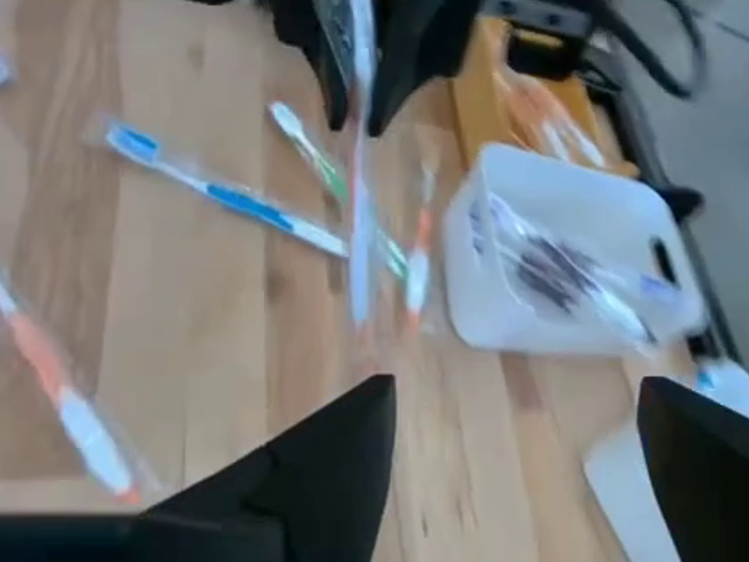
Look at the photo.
Would pulling the orange-and-white toothbrush at (104, 461) to the right bring it closer to the centre of the photo?
A. yes B. no
A
Moving sideways at a steady speed, the white bin at (600, 209) would exit the picture quickest by heading which way, right or left?
A. left B. right
B
Should someone behind the camera, looking the same way, grab the white bin at (600, 209) with their right or left hand if they want to reach across their body?
A. right B. left
B
